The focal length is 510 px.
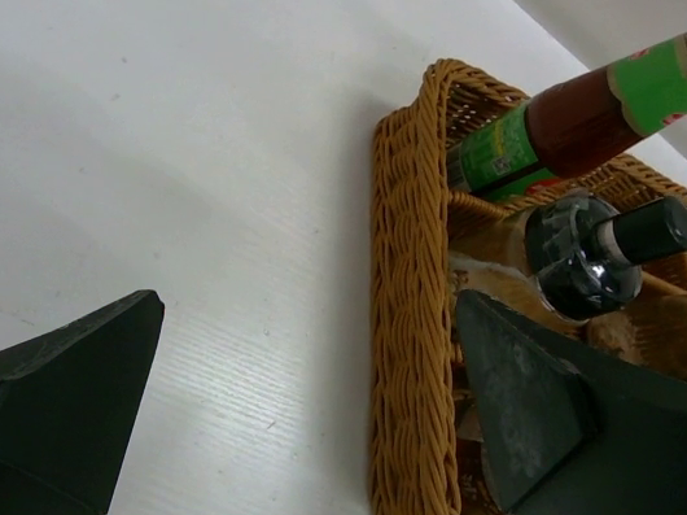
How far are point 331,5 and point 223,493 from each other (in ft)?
1.068

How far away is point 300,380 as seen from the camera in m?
0.262

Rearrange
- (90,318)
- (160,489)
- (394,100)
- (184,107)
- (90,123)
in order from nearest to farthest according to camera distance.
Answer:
(90,318), (160,489), (90,123), (184,107), (394,100)

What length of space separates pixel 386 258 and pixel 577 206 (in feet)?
0.344

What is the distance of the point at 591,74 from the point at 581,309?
0.398ft

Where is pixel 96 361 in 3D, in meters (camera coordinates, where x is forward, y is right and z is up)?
(0.107, -0.054, -0.022)

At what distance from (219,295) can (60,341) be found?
0.153 metres

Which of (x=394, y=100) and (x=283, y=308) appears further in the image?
(x=394, y=100)

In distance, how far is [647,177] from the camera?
42.5 centimetres

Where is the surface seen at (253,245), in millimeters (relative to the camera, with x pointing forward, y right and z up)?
(271, -49, 6)

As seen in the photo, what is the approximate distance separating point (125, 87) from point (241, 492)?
21.0 cm

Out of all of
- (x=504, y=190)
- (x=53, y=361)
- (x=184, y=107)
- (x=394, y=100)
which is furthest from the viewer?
(x=394, y=100)

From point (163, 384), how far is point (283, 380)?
0.060 meters

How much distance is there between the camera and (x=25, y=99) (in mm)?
229

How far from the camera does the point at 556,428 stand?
0.290 feet

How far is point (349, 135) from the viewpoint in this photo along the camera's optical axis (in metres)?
0.334

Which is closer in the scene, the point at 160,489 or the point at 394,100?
the point at 160,489

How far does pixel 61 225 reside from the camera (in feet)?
0.726

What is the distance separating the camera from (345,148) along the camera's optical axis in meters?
0.329

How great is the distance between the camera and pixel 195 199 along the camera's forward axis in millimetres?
260

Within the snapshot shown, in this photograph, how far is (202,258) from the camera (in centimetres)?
25.3

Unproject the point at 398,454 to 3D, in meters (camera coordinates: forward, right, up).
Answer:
(0.249, 0.027, -0.096)

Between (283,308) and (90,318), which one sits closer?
(90,318)
